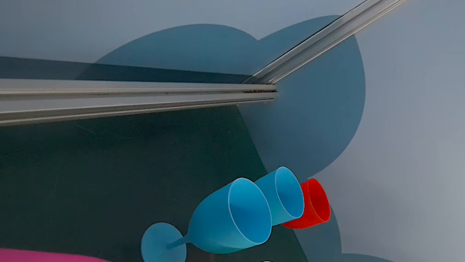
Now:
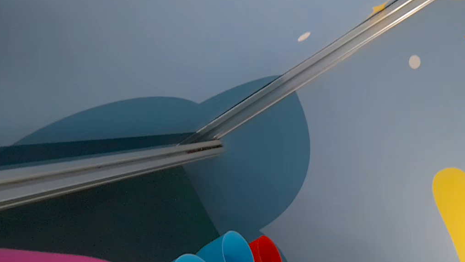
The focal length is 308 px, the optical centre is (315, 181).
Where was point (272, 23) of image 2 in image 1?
out of view
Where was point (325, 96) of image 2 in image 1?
[385, 40]
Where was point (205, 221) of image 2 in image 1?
[257, 160]
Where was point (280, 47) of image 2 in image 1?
out of view
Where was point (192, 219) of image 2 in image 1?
[246, 159]
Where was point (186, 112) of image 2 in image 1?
[246, 50]
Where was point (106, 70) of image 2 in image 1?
out of view
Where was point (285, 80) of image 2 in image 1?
[345, 21]
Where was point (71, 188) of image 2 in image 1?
[144, 106]
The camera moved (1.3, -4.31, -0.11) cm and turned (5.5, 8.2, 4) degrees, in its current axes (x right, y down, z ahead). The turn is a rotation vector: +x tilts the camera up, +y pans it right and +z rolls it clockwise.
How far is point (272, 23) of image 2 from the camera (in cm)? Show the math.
Match in image 1: out of view, so can't triangulate
Depth ≈ 40.9 cm
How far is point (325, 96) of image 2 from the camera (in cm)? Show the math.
Match in image 1: (385, 40)
Lens distortion: small, but non-square pixels can throw off triangulation
Depth ≈ 71.4 cm
